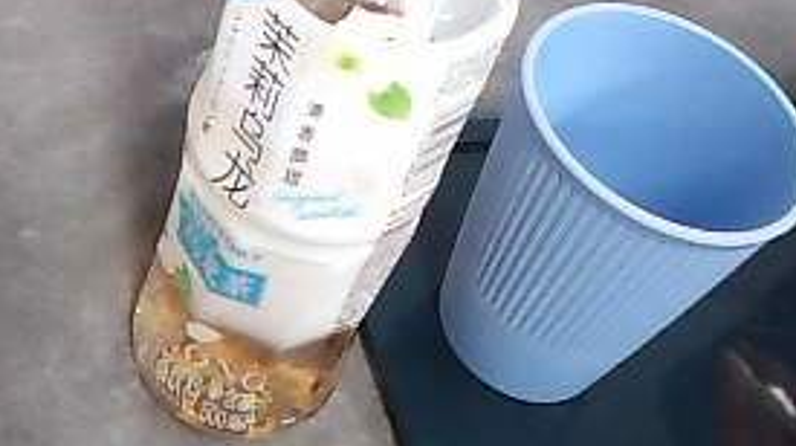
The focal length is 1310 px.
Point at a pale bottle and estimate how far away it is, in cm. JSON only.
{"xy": [337, 114], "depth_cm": 27.8}
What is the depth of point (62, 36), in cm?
46.5
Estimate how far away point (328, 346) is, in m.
0.352
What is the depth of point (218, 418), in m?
0.370
